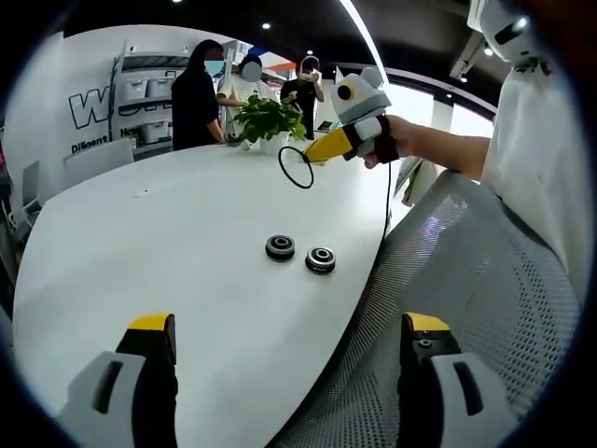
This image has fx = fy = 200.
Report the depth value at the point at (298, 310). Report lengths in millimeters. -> around 209 millimeters
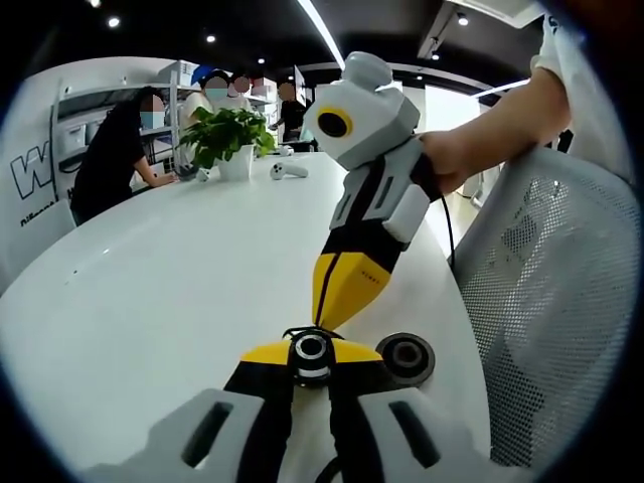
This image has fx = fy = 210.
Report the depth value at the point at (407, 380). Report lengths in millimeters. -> around 98 millimeters
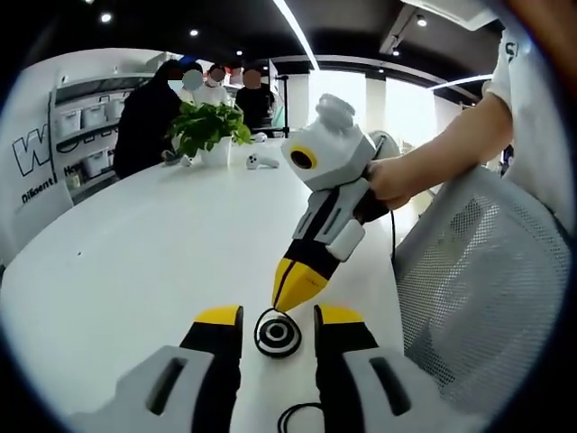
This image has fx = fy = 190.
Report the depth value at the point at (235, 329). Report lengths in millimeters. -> around 78 millimeters
